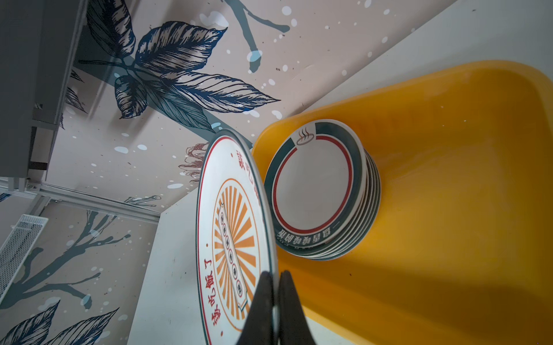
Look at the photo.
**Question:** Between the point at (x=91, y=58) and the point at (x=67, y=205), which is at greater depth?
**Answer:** the point at (x=67, y=205)

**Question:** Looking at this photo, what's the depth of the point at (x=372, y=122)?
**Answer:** ~10.9 inches

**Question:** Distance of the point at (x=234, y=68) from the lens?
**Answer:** ~15.0 inches

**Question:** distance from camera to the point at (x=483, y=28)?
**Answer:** ~9.8 inches

